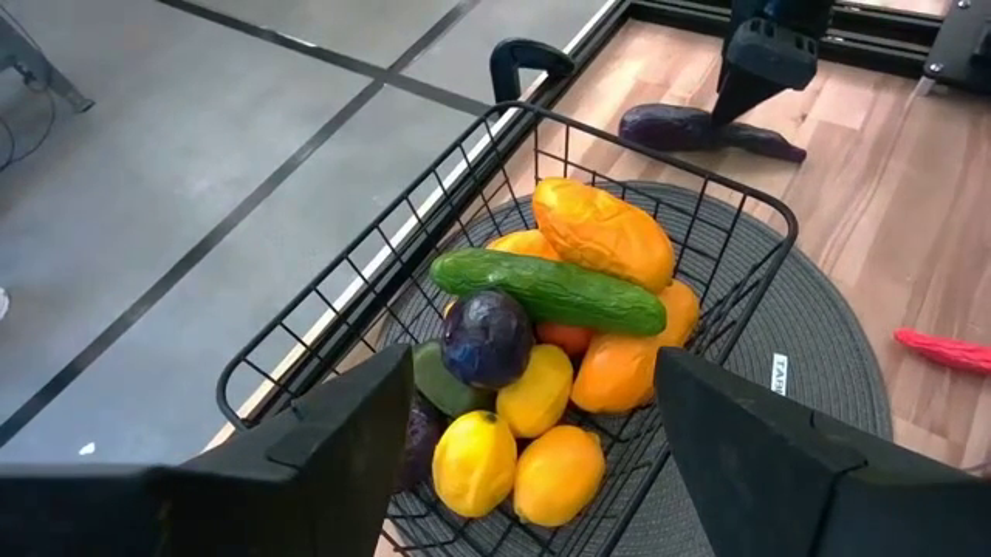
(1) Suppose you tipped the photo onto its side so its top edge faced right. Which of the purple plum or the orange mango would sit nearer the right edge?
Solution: the orange mango
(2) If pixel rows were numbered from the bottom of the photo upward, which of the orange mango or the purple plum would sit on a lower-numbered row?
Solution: the purple plum
